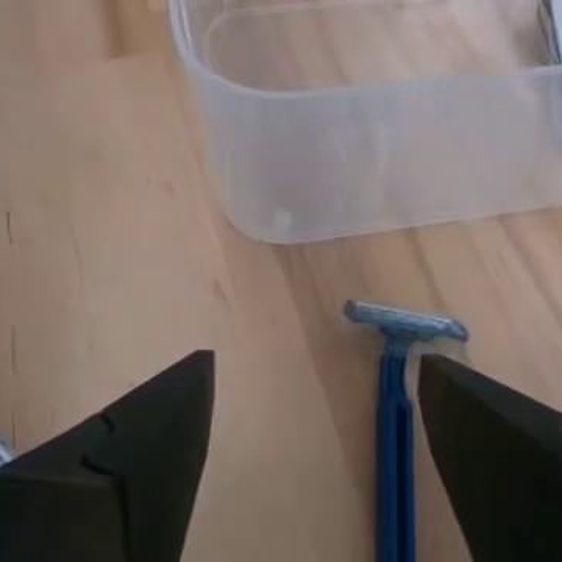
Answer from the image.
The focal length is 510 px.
L/R of the blue plastic razor at x=395, y=409 w.r.t. gripper ... right
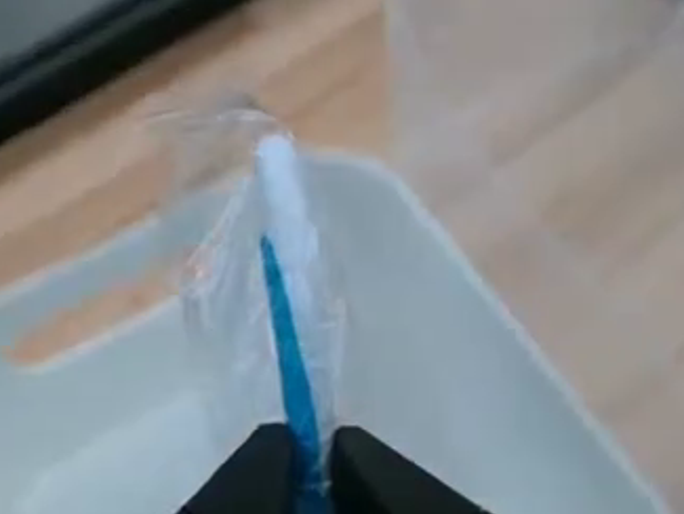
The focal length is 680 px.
L/R of the white tray at x=78, y=443 w.r.t. gripper ... left
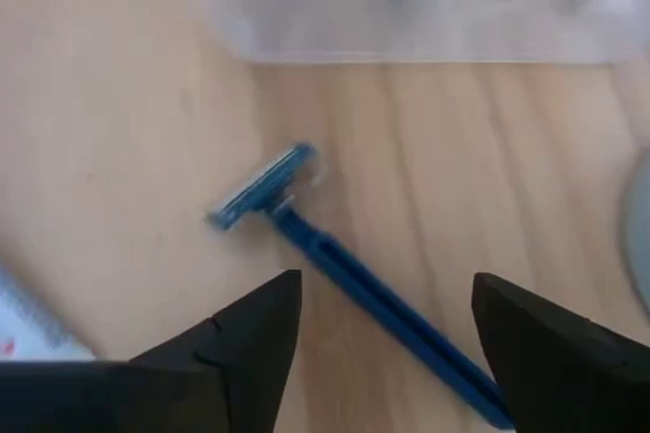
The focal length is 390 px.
L/R of the blue razor at x=336, y=260 w.r.t. gripper ... left
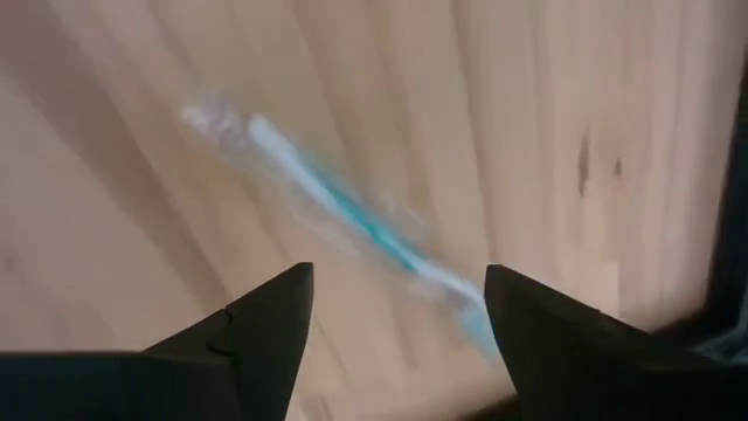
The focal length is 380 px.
L/R of the wrapped white-and-teal toothbrush at x=339, y=211 w.r.t. gripper ... left
